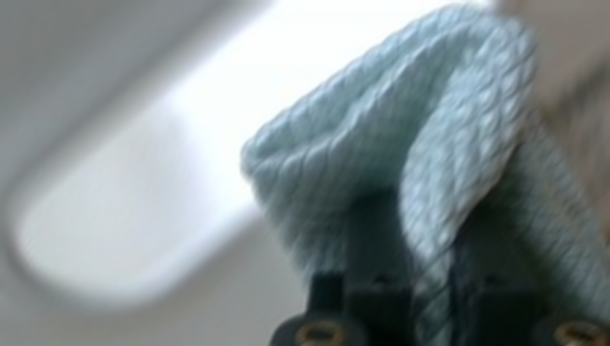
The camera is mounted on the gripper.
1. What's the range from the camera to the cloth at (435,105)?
~0.099 meters
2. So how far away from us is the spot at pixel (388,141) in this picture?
~0.099 meters
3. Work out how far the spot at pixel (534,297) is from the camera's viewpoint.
~0.072 meters
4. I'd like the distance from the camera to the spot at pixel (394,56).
~0.097 meters
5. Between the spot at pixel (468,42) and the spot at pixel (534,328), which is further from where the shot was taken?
The spot at pixel (468,42)
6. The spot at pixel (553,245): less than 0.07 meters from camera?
No
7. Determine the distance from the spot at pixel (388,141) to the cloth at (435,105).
~0.010 meters
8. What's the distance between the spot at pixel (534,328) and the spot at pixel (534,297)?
~0.004 meters
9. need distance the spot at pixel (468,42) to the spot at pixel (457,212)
~0.028 meters
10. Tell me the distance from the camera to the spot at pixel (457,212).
~0.089 meters
